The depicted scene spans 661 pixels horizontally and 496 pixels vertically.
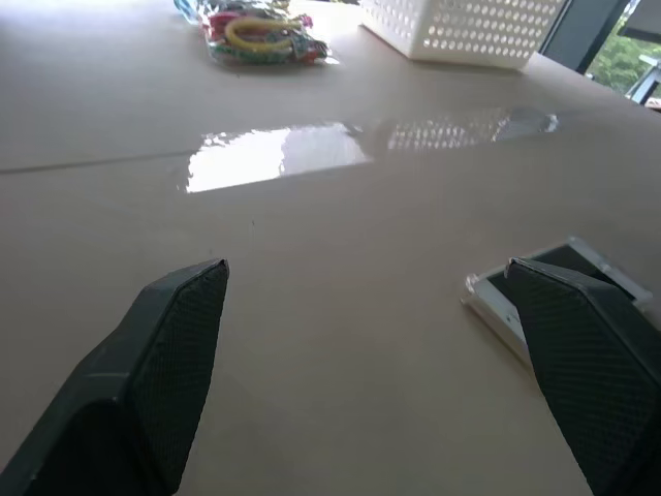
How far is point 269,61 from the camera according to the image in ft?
1.24

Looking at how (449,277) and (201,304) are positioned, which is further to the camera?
(449,277)

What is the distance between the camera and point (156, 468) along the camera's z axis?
6.2 centimetres

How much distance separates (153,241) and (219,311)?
111 millimetres

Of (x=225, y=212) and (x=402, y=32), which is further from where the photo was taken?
(x=402, y=32)

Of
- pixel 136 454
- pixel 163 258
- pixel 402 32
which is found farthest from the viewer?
pixel 402 32

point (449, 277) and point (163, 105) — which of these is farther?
point (163, 105)

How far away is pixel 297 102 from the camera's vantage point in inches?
13.47

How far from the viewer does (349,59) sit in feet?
1.51

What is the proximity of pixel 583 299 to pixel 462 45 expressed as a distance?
500 millimetres

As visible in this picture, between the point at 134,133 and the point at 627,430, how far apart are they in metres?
0.27

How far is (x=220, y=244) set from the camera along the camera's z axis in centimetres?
19.9

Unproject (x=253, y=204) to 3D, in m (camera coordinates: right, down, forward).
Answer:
(-0.043, -0.026, 0.228)

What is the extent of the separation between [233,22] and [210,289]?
0.35 m

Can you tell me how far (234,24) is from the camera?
36.1 cm

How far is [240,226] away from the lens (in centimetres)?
21.2

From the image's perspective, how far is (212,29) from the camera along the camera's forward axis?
1.255 ft

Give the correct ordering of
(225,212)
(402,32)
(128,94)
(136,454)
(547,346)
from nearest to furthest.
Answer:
(136,454) < (547,346) < (225,212) < (128,94) < (402,32)

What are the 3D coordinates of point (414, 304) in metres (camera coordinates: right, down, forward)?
(0.042, 0.027, 0.201)

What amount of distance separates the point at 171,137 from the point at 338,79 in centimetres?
20.8

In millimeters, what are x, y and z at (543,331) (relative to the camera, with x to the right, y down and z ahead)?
(45, 17, 85)

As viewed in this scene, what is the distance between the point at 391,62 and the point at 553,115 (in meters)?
0.21

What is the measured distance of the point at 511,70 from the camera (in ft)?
1.96
